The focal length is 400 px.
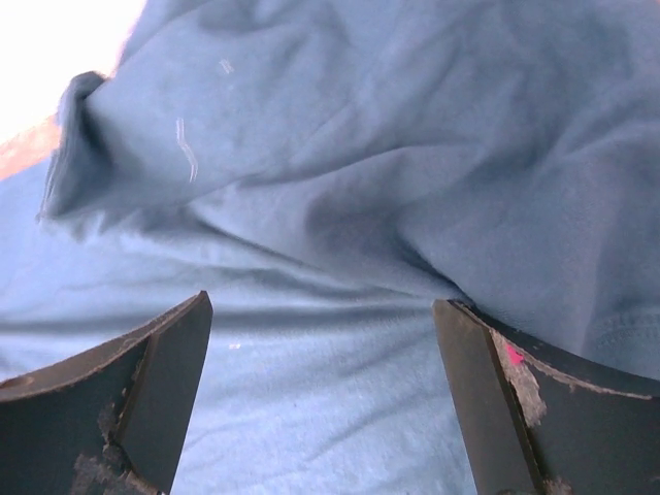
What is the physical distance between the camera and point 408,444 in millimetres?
167

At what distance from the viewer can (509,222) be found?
13.4cm

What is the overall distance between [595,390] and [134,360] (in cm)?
9.1

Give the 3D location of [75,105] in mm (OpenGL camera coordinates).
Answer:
(-137, 77, -216)

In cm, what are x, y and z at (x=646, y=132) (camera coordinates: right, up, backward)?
(9.1, 3.3, -11.4)

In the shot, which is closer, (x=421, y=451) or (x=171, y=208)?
(x=421, y=451)

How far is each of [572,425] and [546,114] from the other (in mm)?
98

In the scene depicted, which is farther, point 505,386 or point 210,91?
point 210,91

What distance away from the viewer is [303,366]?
0.186 m

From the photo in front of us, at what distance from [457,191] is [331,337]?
81 mm

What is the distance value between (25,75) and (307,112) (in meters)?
0.205

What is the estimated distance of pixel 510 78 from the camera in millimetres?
130

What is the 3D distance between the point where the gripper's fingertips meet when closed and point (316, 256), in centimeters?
2.4

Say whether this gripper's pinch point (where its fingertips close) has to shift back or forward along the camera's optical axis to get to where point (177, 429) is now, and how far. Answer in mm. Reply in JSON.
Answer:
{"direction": "back", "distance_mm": 33}

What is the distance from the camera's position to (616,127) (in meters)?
0.118

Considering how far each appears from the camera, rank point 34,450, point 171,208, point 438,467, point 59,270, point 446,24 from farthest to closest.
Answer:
point 59,270 → point 171,208 → point 438,467 → point 446,24 → point 34,450

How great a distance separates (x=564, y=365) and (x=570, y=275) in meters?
0.056

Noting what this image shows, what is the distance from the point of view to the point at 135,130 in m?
0.218

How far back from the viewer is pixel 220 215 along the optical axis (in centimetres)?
19.3

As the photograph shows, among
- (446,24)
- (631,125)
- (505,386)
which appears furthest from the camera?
(446,24)

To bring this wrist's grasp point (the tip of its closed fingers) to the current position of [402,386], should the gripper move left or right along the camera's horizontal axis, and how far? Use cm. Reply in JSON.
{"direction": "right", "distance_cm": 3.2}

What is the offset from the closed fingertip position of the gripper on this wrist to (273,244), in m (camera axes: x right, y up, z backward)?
(-0.022, 0.022, -0.027)

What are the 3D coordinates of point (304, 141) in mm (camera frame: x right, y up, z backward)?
(-10, 46, -173)

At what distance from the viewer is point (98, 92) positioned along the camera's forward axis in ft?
0.720

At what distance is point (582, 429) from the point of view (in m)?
0.065

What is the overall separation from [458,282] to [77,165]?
0.664 ft

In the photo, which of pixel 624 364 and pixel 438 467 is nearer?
pixel 624 364
